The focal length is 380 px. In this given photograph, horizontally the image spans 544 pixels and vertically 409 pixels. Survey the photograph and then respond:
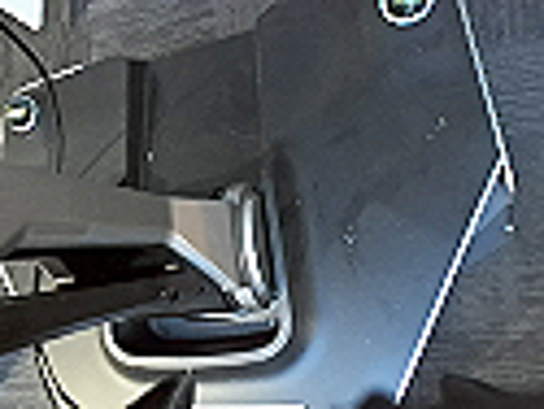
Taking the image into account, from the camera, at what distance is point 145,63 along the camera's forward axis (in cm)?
55.6

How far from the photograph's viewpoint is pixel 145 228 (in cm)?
22.2

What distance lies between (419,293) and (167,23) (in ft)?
2.461

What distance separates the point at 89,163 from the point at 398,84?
15.69 inches

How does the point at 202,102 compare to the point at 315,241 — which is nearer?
the point at 315,241

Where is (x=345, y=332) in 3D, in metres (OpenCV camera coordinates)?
(0.071, 0.124, 0.368)

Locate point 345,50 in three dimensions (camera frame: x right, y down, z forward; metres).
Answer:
(0.084, -0.176, 0.438)

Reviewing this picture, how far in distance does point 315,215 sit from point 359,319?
112 mm

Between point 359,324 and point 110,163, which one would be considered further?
point 110,163

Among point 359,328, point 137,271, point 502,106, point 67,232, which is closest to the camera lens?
point 67,232

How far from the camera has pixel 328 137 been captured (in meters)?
0.421

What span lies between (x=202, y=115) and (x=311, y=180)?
19.1cm

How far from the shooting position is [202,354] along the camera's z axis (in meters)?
0.380

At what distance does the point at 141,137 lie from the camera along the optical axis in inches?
20.30

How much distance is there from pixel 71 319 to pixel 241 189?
0.207 meters

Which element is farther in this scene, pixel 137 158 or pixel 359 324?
pixel 137 158

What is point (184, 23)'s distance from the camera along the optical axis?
80.4 centimetres

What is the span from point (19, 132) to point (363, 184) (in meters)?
0.497

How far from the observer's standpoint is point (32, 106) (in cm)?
53.7

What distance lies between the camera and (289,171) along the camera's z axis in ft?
1.388

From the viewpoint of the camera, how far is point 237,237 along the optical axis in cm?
32.9

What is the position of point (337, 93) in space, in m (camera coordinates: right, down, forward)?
(0.073, -0.124, 0.429)

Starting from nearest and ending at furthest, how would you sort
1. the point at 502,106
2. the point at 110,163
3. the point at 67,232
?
1. the point at 67,232
2. the point at 110,163
3. the point at 502,106
